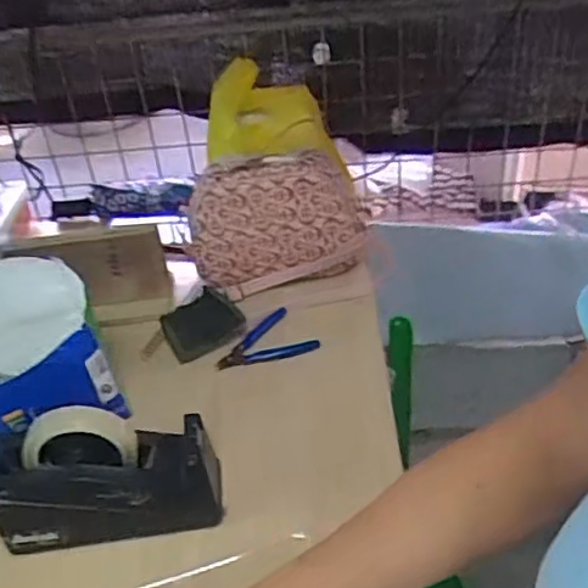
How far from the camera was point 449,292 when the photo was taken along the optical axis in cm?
137.7

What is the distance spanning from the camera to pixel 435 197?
4.143ft

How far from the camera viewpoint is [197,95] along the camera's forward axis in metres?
1.201

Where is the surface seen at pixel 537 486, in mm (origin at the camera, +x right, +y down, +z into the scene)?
(143, 113, 415)

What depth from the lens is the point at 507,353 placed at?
145.9 centimetres

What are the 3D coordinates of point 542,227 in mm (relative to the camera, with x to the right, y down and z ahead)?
(434, -116, 1248)

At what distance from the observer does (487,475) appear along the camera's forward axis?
0.427 meters

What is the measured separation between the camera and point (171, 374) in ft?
2.799

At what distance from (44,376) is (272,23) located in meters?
0.648

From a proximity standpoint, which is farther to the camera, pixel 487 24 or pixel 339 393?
pixel 487 24

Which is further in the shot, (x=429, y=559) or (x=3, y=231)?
(x=3, y=231)

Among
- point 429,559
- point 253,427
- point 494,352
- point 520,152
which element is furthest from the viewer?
point 494,352

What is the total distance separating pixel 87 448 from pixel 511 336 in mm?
1025

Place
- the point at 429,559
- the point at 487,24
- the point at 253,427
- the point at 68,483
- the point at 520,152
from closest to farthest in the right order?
the point at 429,559 → the point at 68,483 → the point at 253,427 → the point at 487,24 → the point at 520,152

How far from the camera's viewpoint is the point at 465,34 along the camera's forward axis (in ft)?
3.602

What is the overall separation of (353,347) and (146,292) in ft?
1.016

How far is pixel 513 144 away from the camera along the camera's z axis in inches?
48.51

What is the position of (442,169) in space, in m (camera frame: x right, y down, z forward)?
(0.257, -0.215, 1.240)

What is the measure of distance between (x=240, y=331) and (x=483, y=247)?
618mm

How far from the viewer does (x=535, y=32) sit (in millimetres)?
1117

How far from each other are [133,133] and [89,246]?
34.9 centimetres

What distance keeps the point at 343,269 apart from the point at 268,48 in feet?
1.239
